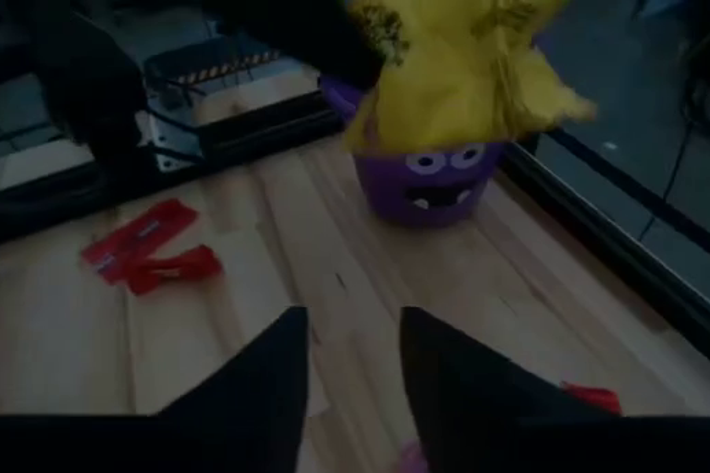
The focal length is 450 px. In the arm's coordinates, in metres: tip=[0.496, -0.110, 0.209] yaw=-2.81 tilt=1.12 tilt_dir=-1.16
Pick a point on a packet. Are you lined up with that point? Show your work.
Packet: at (463, 69)
Spot straight below the gripper: below the picture
Offset right in the picture ≈ 0.038 m
Offset up in the picture ≈ 0.070 m
Picture right, in the arm's axes = (cos(yaw), sin(yaw)) = (cos(-2.81), sin(-2.81)) = (-0.946, -0.326)
Picture up, in the arm's axes = (-sin(yaw), cos(yaw)) = (0.326, -0.946)
Move = offset right × picture right + offset up × picture up = 0.038 × (-0.946, -0.326) + 0.070 × (0.326, -0.946) = (-0.013, -0.079) m
New position = tip + move = (0.496, -0.110) + (-0.013, -0.079) = (0.483, -0.189) m
Distance to move = √((-0.013)² + (-0.079)²) = 0.080 m
Lined up (within 0.02 m)? 0.080 ≥ 0.02, so no
